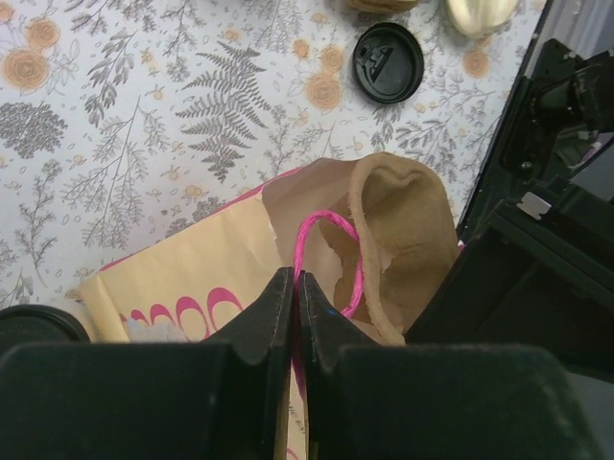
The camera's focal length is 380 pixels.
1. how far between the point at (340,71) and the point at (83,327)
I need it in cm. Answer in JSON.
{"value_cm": 38.4}
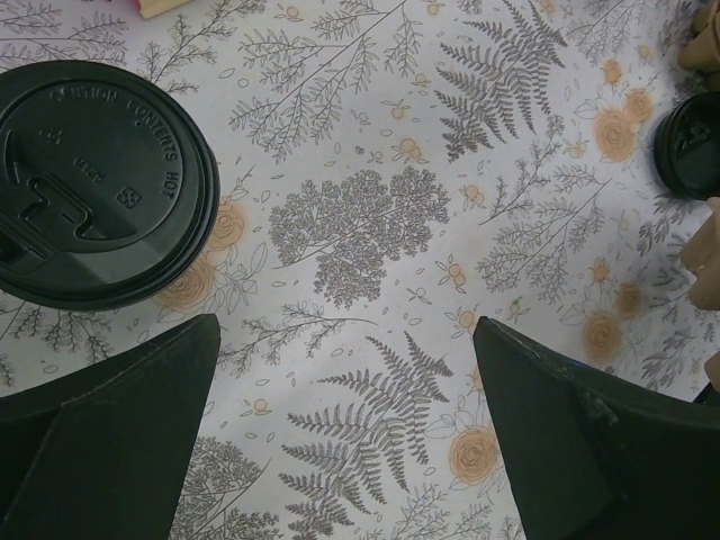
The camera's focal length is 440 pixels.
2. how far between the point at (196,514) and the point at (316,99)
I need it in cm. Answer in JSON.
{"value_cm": 27.3}
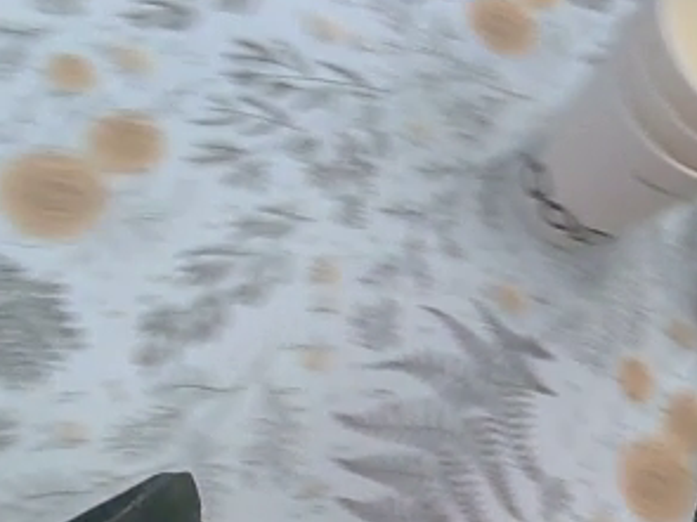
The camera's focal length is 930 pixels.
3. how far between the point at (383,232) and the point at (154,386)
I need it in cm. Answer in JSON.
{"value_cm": 13.3}
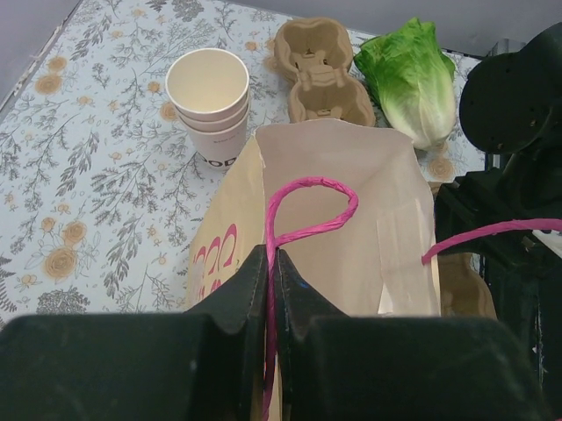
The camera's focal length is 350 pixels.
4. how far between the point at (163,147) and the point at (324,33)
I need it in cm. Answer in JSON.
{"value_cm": 29.2}
